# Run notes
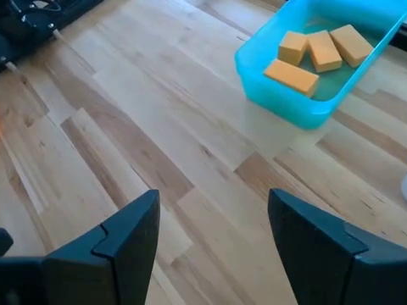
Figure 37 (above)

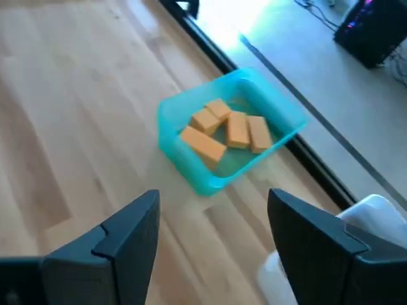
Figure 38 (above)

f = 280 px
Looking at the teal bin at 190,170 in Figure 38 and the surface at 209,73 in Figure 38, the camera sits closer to the teal bin at 190,170 in Figure 38.
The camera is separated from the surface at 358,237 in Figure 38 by 0.07 meters.
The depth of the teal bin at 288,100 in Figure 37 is 0.31 meters.
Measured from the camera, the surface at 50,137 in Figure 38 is 0.34 meters away.
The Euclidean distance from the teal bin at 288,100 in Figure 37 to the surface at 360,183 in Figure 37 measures 0.12 meters.
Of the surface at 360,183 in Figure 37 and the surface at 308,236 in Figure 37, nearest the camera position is the surface at 308,236 in Figure 37.
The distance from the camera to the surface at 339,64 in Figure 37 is 0.36 meters.
